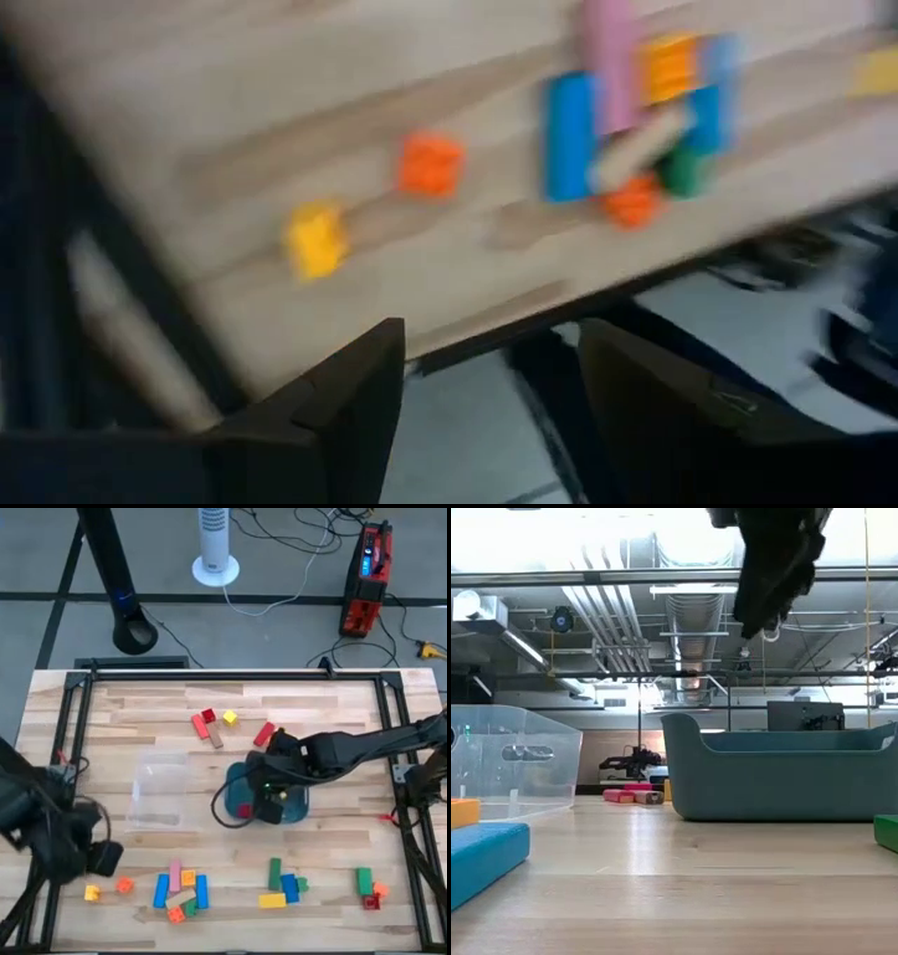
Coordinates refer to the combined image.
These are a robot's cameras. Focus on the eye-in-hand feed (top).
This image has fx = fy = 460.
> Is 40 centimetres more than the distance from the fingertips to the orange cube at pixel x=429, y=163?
yes
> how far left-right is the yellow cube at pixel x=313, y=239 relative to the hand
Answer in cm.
The off-center distance of the yellow cube at pixel x=313, y=239 from the gripper centerline is 8.5 centimetres left.
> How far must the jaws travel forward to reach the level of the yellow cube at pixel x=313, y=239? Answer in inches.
The axial distance from the jaws to the yellow cube at pixel x=313, y=239 is 5.3 inches.
